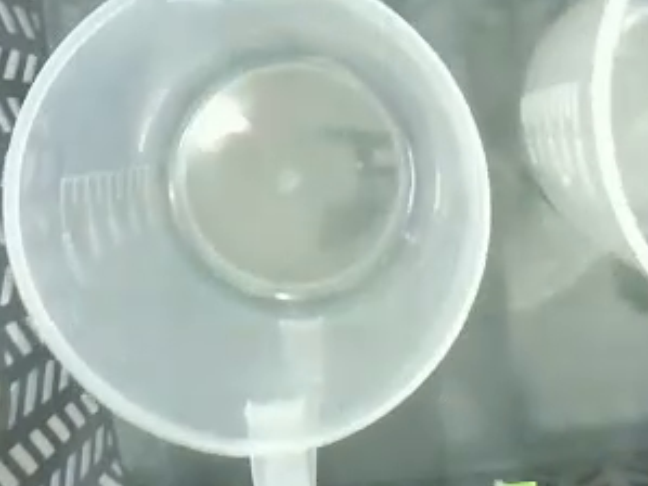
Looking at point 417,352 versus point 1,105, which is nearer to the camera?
point 417,352

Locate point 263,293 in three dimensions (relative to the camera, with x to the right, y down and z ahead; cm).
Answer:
(-2.0, 1.7, 26.3)

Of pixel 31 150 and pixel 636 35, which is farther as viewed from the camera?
pixel 636 35

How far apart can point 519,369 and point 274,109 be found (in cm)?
12.0

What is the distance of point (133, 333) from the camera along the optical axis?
180 mm

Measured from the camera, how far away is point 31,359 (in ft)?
0.732

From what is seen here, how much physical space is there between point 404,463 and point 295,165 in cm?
10.9

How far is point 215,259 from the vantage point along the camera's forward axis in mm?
262

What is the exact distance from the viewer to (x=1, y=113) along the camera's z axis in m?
0.222

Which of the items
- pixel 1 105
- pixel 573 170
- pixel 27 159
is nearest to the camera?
pixel 27 159

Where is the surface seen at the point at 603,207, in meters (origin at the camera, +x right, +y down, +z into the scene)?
(0.058, -0.008, 0.157)

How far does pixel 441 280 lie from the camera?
167 mm

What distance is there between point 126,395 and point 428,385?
0.445ft

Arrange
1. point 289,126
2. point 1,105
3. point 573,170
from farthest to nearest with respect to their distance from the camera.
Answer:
1. point 289,126
2. point 1,105
3. point 573,170

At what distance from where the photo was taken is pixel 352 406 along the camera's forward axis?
6.20 inches

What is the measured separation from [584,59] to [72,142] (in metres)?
0.111

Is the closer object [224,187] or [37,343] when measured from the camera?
[37,343]

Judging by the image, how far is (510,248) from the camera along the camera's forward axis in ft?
0.846

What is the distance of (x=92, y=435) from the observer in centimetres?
25.8

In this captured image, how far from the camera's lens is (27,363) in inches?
8.68

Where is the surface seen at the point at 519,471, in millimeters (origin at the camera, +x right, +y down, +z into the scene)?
(71, 79, 267)

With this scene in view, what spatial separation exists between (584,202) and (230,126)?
0.122 meters

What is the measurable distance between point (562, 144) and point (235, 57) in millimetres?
106
